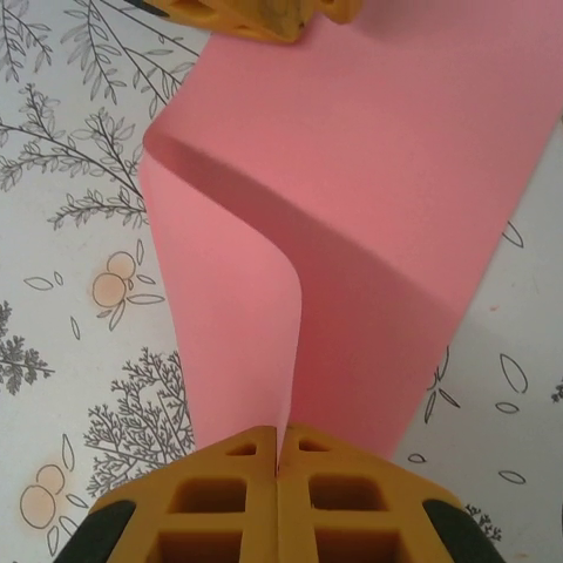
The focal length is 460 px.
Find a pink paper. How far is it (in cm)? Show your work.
Pixel: (334, 178)
Opposite edges: (166, 108), (486, 264)
Apparent size = sqrt((486 - 166)^2 + (264 - 108)^2) = 356 px
Actual size ≈ 9.9 cm
Depth = focal length * actual size / apparent size = 460 * 9.9 / 356 = 12.8 cm
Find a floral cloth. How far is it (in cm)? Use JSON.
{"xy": [42, 393], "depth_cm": 12.7}
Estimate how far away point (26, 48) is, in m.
0.149
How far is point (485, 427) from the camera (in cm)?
10.9
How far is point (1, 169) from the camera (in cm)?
14.2
